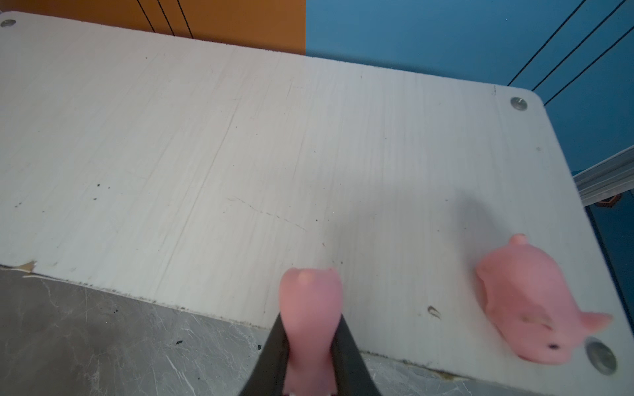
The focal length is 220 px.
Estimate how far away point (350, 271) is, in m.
0.119
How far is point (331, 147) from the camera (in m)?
0.155
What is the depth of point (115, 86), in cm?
17.6
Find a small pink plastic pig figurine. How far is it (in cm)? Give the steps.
Position in the image: (538, 318)
Opposite edges: (502, 335), (562, 274)
Apparent size = √((562 - 502)² + (335 - 274)²) = 86 px
Actual size ≈ 3.5 cm
Depth = focal length · actual size / apparent size = 220 · 3.5 / 86 = 9.0 cm
